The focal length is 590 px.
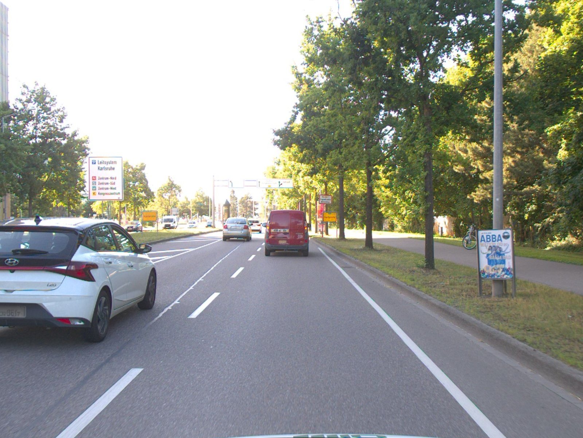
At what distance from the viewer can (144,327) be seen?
8.07 metres

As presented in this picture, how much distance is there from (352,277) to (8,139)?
129 feet

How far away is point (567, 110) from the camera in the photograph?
56.4 feet

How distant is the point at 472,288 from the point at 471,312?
10.1 feet

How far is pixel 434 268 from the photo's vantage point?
1549 cm

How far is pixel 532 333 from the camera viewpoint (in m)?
6.96

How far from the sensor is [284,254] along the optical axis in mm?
23860

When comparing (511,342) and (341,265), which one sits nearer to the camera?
(511,342)

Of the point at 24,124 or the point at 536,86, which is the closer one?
the point at 536,86

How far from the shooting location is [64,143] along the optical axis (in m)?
55.1

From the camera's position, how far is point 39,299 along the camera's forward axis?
5.97 m

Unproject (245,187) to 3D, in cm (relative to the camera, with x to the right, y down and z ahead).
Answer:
(-619, -410, 7937)

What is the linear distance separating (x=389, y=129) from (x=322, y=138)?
8363mm

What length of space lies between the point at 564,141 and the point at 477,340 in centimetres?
1628

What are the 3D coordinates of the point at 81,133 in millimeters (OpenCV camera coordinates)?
(-20135, -7858, 56972)

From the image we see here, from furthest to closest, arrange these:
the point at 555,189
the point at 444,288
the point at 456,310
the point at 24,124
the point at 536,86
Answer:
the point at 24,124 → the point at 555,189 → the point at 536,86 → the point at 444,288 → the point at 456,310

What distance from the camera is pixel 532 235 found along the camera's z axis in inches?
1480

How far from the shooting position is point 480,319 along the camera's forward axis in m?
8.04

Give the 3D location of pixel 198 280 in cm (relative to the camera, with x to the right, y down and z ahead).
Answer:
(-221, 139, 1410)

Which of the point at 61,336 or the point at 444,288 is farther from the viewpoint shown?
the point at 444,288

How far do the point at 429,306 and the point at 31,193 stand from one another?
50920 mm

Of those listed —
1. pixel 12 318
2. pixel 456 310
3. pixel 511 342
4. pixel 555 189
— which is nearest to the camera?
pixel 12 318

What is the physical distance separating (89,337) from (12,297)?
34.6 inches
